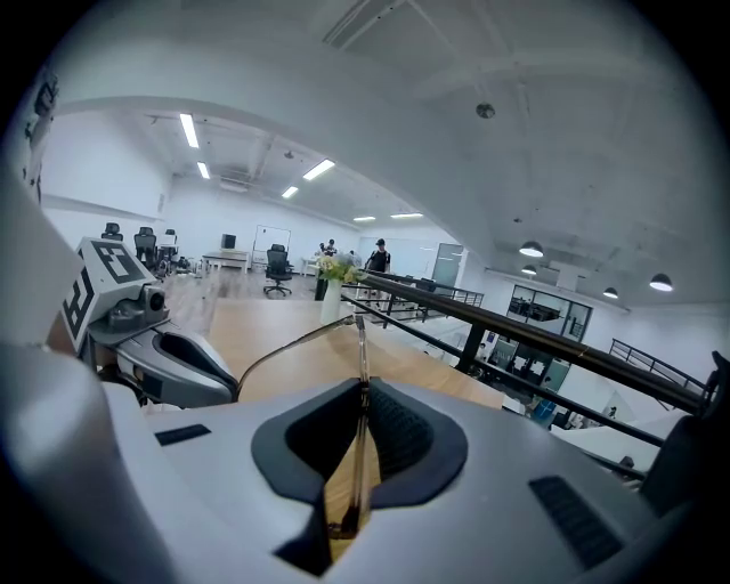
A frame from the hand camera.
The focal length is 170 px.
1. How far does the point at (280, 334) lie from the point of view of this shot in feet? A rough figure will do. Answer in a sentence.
The point at (280, 334) has a depth from the camera of 2 feet.
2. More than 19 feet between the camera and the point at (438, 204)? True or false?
False
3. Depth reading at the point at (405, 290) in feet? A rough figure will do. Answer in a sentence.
The distance between the lens and the point at (405, 290) is 3 feet.
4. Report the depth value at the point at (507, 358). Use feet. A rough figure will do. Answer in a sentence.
In camera coordinates, the point at (507, 358) has a depth of 15 feet.
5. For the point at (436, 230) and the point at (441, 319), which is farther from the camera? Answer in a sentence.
Measured from the camera, the farther of the point at (436, 230) and the point at (441, 319) is the point at (436, 230).
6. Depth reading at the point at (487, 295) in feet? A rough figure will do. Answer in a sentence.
The point at (487, 295) has a depth from the camera of 18 feet.
